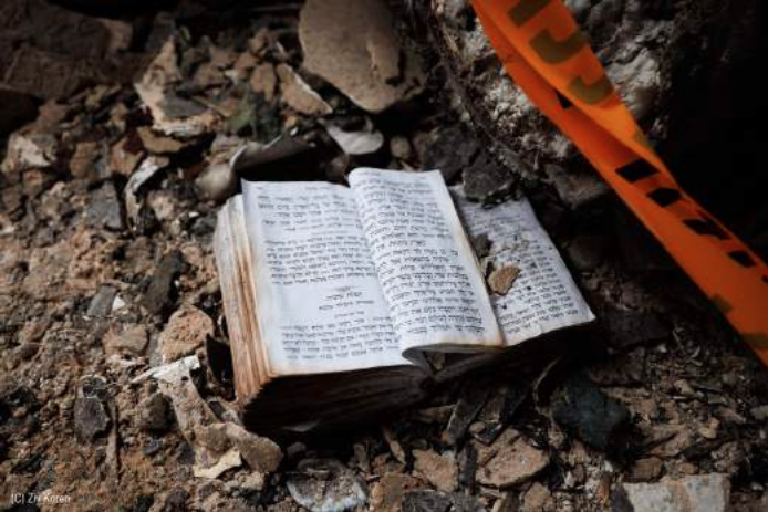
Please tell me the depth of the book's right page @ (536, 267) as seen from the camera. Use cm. 61.0
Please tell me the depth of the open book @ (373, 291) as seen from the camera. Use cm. 57.9
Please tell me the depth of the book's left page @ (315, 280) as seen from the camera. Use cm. 57.7
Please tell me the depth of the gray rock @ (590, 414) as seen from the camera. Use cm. 57.0
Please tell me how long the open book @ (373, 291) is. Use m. 0.220
